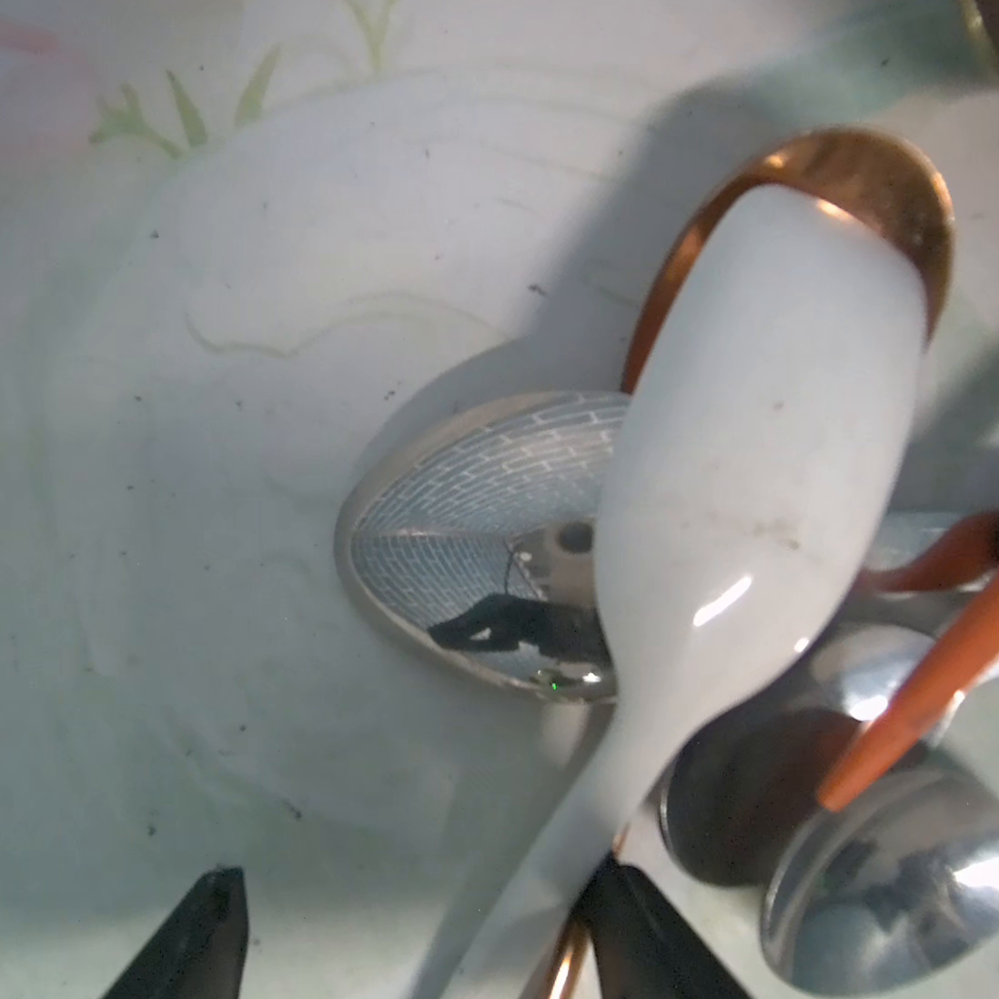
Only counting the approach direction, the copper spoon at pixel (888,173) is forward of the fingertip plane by 30 millimetres.
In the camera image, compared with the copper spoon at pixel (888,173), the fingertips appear lower.
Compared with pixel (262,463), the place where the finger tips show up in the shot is lower.
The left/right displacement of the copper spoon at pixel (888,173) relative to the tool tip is 62 millimetres right.
